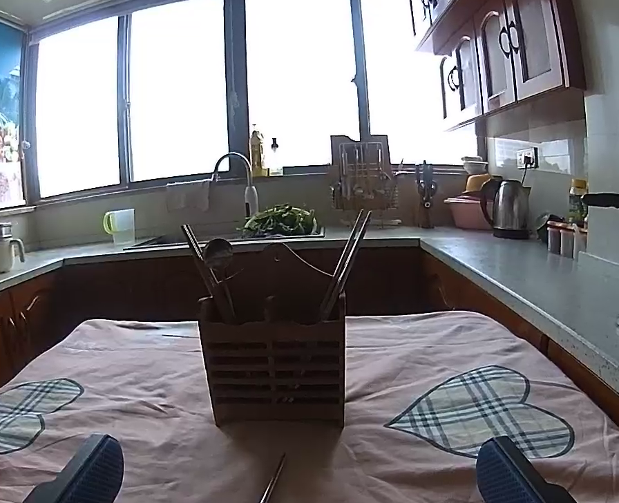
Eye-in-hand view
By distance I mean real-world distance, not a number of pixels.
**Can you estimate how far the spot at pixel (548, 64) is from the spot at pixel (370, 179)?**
1.0 m

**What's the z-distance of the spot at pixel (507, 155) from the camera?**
1.9 m

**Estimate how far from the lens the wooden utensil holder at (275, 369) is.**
0.4 m

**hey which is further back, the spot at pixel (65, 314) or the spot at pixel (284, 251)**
The spot at pixel (65, 314)

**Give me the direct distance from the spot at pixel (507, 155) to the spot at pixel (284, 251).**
1.8 m

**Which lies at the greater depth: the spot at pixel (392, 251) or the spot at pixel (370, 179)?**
The spot at pixel (370, 179)

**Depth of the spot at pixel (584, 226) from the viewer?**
1.1 m

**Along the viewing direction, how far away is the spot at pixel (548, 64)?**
0.9 m

